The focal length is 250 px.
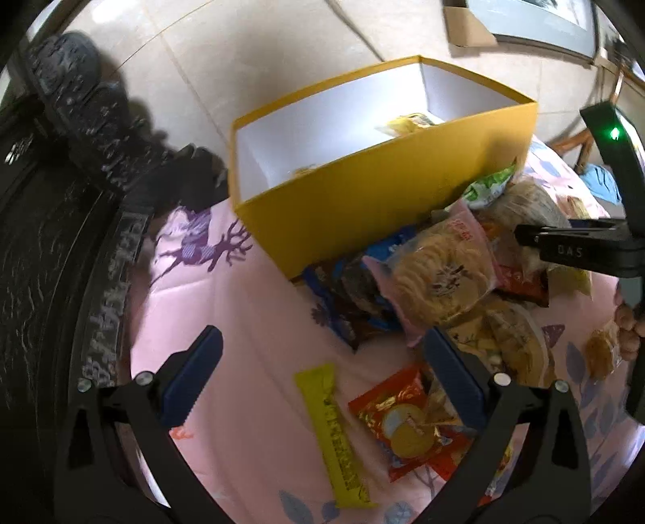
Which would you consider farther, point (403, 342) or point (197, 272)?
point (197, 272)

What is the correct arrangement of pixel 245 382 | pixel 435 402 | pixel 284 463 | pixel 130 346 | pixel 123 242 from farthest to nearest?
pixel 123 242, pixel 130 346, pixel 245 382, pixel 284 463, pixel 435 402

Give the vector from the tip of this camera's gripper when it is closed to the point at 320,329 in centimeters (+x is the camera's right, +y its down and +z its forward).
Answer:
(-0.1, 3.4, 9.8)

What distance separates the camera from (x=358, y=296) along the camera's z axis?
0.663 feet

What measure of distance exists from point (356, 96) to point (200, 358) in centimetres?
38.7

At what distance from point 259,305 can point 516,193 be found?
0.301m

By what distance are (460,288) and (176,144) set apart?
19.57 inches

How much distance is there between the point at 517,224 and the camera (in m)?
0.172

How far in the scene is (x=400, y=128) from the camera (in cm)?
31.2

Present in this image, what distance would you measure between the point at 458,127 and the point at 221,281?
12.16 inches

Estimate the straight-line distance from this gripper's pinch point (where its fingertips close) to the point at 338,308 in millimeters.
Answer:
78

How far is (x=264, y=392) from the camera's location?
20.8 cm

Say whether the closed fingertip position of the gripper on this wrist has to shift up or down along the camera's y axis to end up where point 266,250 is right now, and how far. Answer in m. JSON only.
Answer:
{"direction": "up", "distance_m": 0.040}

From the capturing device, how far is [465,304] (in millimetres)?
159

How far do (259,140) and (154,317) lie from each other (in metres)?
0.313

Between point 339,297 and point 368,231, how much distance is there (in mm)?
66

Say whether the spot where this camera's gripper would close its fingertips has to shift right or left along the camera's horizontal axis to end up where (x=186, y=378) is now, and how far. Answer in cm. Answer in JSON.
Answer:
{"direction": "left", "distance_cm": 4.8}

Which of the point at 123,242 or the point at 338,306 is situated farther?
the point at 123,242

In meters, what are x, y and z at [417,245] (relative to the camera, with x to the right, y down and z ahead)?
(0.069, -0.008, 0.170)

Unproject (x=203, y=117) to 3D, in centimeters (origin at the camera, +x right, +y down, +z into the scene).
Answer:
(-21.1, -24.7, 35.6)

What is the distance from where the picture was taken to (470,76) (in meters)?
0.215

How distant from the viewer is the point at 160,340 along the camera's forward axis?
27.9cm

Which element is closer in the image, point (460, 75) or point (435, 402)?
point (435, 402)

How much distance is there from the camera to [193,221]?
1.333 feet

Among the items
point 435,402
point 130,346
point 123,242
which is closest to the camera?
point 435,402

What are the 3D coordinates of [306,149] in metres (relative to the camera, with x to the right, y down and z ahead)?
(-0.025, -0.173, 0.375)

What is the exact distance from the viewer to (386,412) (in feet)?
0.498
